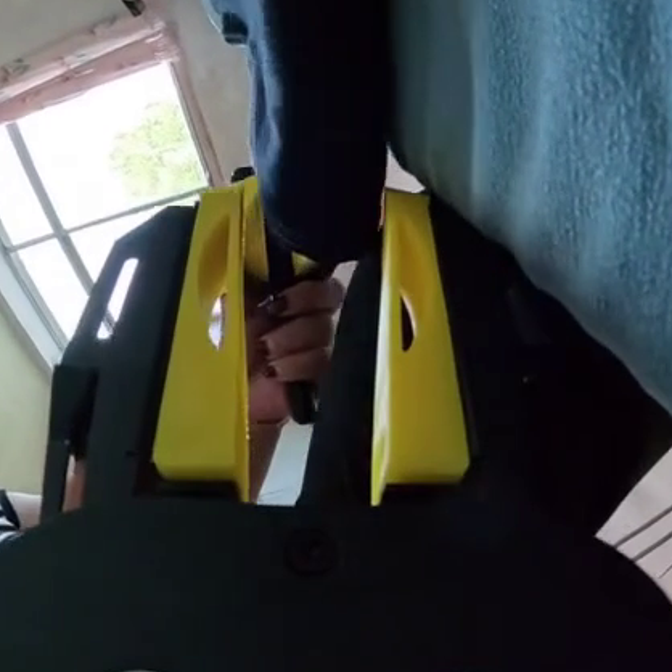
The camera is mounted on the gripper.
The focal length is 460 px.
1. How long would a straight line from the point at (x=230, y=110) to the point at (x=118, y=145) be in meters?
~0.94 m.
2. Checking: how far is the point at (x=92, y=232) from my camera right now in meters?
~3.37 m.
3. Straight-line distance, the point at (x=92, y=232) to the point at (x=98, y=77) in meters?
~1.42 m.
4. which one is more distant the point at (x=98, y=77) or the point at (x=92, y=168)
The point at (x=92, y=168).
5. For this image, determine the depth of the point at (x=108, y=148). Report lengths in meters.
~2.89 m.
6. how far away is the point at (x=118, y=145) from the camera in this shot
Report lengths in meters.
~2.89 m.
